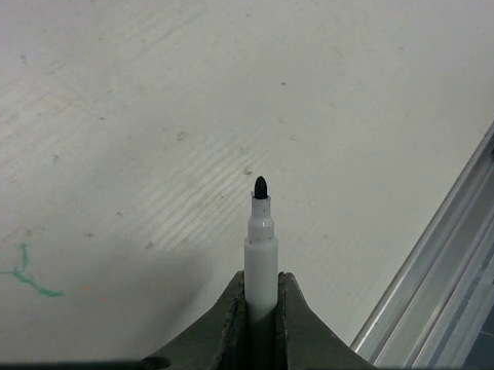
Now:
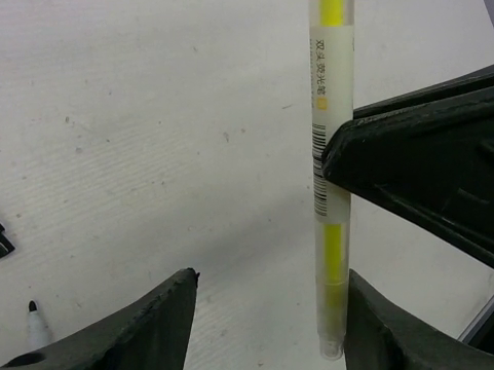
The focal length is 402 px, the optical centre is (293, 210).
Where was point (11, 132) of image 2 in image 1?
out of view
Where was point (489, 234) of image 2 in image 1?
moved
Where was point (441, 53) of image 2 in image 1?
out of view
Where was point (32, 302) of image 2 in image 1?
out of view
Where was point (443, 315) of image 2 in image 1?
[479, 81]
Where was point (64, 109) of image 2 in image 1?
out of view
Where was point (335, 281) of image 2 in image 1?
moved
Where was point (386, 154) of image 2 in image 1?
moved
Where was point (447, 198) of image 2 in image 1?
moved
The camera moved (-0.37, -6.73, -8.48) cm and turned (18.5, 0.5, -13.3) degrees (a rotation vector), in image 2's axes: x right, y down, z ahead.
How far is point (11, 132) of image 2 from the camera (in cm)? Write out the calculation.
Same point in image 1: out of view, so can't triangulate
Estimated depth ≈ 21.4 cm
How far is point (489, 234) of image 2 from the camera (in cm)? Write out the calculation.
Same point in image 1: it moved, so can't triangulate
Estimated depth ≈ 10.0 cm
